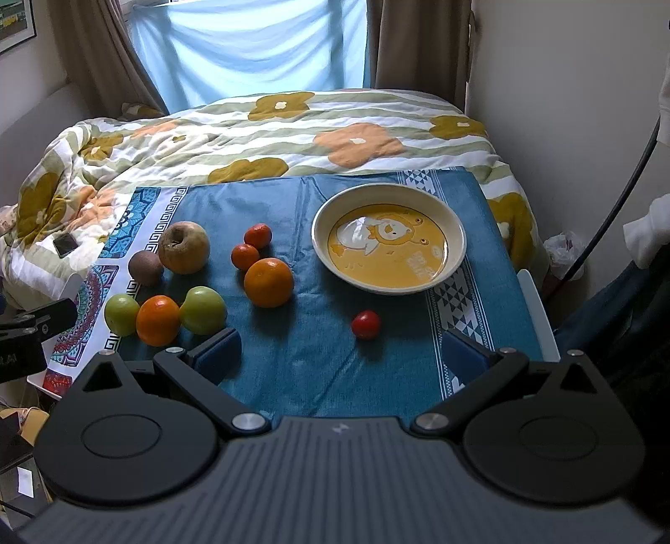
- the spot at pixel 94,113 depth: 50.6 inches.
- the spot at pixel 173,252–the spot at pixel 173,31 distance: 64.9 inches.
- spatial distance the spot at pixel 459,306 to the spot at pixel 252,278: 9.7 inches.
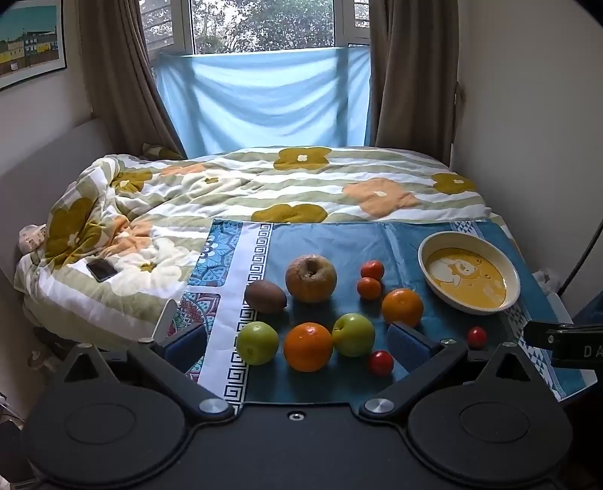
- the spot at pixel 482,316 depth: 14.7 inches.
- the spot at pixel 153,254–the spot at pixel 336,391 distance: 30.3 inches.
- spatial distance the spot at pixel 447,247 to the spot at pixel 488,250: 3.6 inches.
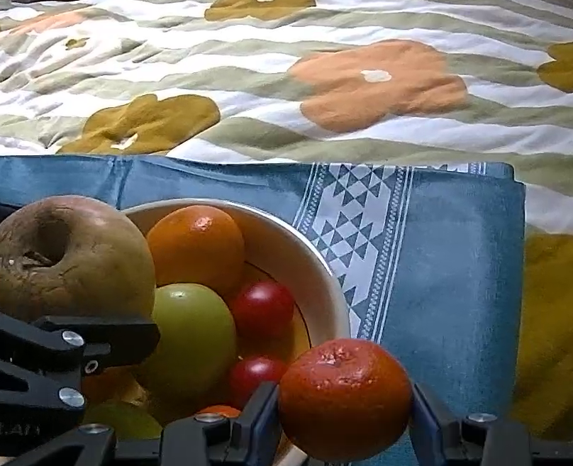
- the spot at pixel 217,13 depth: 44.4 inches.
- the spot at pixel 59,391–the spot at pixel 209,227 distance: 6.3 inches.
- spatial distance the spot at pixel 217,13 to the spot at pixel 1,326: 44.5 inches.
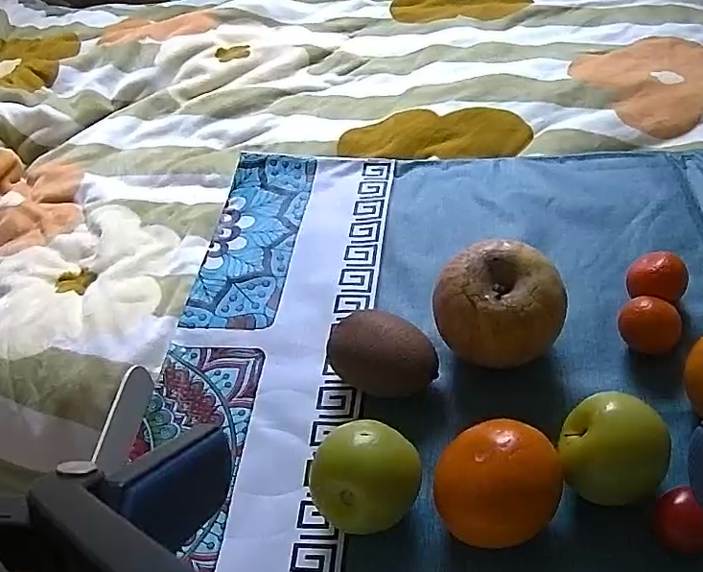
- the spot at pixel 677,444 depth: 13.6 inches.
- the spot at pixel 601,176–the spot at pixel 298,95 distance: 26.2 inches.
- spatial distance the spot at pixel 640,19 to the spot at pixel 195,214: 31.9 inches.
